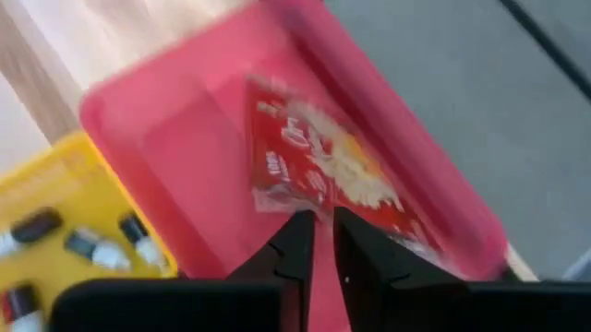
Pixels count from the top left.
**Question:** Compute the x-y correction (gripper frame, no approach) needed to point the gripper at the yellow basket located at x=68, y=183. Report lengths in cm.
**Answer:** Shift 17.4 centimetres to the left and 3.0 centimetres down.

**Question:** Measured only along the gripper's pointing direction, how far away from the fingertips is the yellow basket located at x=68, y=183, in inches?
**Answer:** I'd say 4.0 inches.

